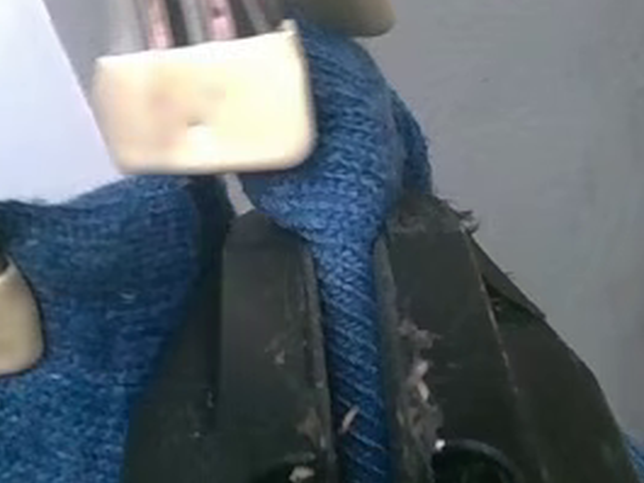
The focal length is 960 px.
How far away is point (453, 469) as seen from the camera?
6.4 cm

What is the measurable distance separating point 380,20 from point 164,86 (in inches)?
1.54

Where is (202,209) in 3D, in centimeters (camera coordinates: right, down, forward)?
(-1.1, -0.3, 8.8)

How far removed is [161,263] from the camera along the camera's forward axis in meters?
0.087

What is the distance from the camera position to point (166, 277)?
3.45 inches

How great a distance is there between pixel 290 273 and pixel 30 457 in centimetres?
3.1

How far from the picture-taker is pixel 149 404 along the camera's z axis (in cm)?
7.4

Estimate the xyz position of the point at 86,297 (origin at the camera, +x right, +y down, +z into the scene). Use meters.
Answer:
(-0.021, 0.005, 0.087)

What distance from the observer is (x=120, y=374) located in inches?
3.46

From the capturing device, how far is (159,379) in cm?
7.6

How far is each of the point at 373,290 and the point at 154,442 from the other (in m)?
0.022

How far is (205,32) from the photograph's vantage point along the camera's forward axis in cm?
8.1

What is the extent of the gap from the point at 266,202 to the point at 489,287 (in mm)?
21

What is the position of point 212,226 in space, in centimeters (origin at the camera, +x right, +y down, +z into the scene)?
(-1.0, -0.1, 8.9)

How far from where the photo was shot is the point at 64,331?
8.7cm

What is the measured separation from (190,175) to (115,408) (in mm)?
22

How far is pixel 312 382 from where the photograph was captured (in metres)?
0.071
